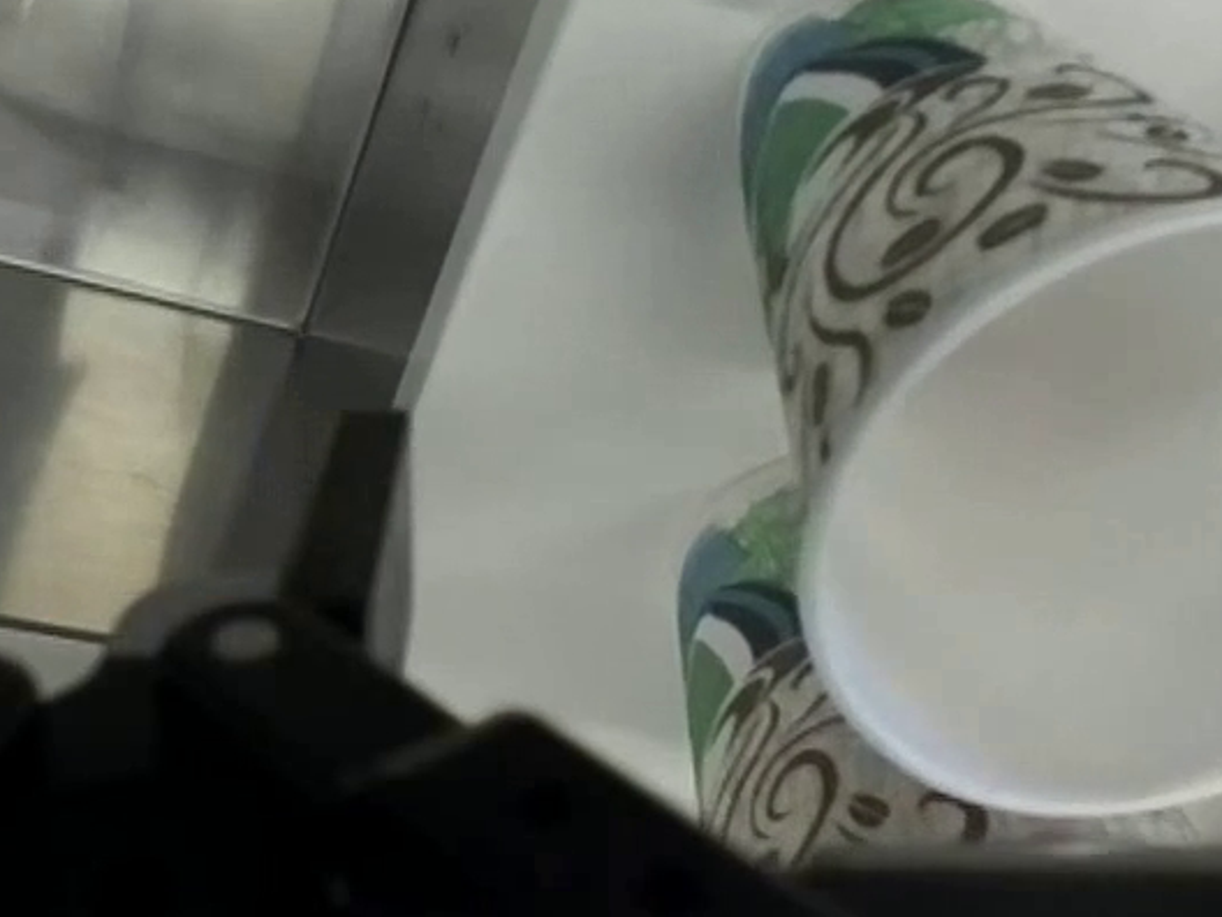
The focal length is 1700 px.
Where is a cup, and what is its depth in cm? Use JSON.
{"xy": [1033, 510], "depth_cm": 23.3}
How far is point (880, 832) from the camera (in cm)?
25.1
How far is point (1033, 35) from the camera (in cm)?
24.8
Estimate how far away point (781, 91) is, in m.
0.271
